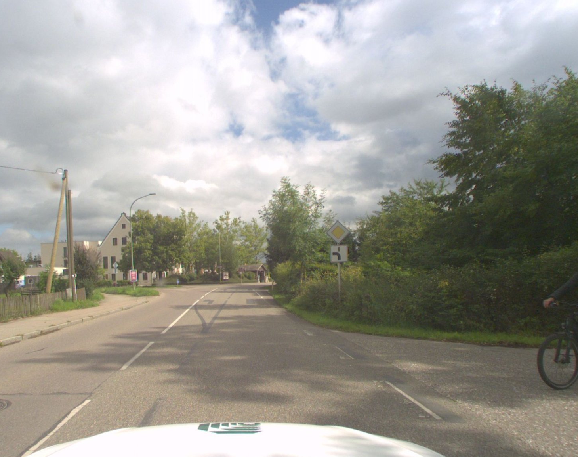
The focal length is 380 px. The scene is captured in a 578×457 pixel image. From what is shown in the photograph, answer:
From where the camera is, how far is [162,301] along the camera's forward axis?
24054 mm

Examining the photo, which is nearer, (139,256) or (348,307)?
(348,307)

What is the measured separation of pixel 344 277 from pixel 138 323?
977 centimetres

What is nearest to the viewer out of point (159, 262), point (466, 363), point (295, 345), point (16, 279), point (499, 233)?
point (466, 363)

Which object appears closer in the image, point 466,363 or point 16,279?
point 466,363

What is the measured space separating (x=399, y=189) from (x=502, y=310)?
16.9m

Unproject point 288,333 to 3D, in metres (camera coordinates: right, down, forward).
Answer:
(-0.05, 2.83, 10.34)

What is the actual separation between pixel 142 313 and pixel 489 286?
1269 cm

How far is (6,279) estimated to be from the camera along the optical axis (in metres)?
28.3

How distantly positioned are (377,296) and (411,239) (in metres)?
12.5

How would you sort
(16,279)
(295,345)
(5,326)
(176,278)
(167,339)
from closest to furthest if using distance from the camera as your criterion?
(295,345) → (167,339) → (5,326) → (16,279) → (176,278)

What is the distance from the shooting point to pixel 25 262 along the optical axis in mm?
29430

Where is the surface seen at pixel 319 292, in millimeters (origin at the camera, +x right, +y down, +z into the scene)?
(1171, 2660, 16243)

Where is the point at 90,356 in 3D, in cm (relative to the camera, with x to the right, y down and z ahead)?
(-389, 248, 681)

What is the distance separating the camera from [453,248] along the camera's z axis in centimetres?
1517

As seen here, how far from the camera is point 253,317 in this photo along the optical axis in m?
14.6

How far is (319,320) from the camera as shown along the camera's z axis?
510 inches

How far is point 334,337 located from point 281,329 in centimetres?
197

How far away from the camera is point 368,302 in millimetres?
12170

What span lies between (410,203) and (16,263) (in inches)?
1170

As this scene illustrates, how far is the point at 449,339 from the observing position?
31.7 ft

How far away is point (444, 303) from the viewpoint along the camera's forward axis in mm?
10683

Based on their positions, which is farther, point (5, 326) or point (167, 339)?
point (5, 326)
